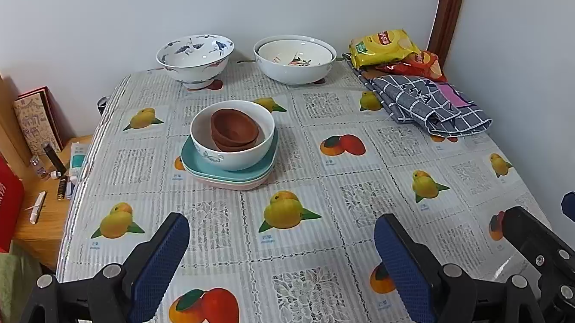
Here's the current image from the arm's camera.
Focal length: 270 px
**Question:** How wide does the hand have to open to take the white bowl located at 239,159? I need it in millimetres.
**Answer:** 120

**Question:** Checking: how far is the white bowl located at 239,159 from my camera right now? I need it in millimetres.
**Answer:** 342

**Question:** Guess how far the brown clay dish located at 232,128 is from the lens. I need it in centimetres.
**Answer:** 40.3

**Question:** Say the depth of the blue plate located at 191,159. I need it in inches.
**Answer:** 15.3

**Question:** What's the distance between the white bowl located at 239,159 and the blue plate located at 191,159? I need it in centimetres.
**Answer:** 9.4

